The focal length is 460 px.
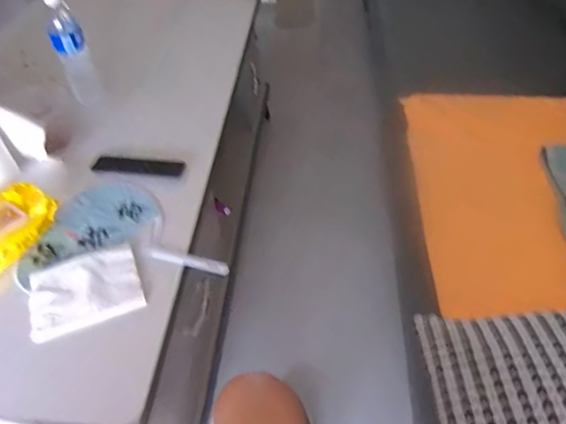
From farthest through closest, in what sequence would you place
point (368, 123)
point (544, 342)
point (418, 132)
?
point (368, 123), point (418, 132), point (544, 342)

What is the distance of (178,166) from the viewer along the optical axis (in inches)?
30.21

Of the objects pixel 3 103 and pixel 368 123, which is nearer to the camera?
pixel 3 103

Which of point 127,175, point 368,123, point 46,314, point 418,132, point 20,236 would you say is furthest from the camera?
point 368,123

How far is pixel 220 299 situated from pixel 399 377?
0.416 metres

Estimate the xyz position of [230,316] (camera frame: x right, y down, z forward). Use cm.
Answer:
(-12.0, 23.8, 103.4)

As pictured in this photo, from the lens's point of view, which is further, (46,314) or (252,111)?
(252,111)

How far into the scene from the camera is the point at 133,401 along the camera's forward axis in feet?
1.688

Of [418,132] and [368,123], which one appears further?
[368,123]

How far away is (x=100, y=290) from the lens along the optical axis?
1.962ft

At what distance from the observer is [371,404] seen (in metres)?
0.963

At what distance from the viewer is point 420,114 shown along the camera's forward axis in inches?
40.75

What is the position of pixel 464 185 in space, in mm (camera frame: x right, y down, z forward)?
(347, -52, 898)

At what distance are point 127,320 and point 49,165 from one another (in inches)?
15.45

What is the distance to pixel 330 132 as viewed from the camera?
67.84 inches

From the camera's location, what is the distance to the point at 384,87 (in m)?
1.640

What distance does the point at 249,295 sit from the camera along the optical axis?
1078 millimetres

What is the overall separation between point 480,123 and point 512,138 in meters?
0.076

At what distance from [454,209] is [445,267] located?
0.127 meters

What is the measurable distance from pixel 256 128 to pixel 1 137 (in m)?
0.698

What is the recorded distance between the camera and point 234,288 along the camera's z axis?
1068 millimetres

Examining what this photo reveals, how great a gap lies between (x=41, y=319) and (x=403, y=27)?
1505mm

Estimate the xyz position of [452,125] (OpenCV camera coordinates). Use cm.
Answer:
(35.9, -18.4, 99.6)
